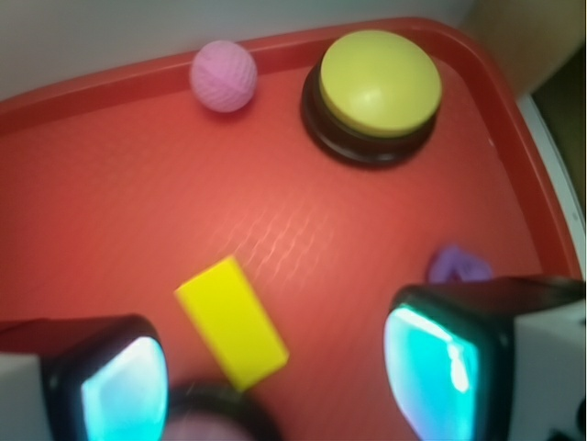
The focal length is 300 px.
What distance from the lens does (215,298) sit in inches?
6.35

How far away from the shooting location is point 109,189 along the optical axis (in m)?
0.188

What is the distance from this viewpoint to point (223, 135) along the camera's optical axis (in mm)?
199

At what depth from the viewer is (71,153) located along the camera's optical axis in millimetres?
194

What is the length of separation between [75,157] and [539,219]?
12.01 inches

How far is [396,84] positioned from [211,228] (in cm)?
13.6

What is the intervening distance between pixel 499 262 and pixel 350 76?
0.480 feet

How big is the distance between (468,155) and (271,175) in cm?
13.5

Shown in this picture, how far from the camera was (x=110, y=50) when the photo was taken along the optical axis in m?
0.196

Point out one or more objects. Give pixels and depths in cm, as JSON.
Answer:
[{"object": "ball", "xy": [223, 76], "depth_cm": 18.5}]

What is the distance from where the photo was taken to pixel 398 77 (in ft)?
0.550

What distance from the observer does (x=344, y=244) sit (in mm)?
184

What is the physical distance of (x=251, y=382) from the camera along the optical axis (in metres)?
0.160

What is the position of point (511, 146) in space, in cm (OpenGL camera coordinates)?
(15.6, 5.3, -19.2)

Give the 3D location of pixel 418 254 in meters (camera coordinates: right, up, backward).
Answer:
(0.086, -0.018, -0.183)
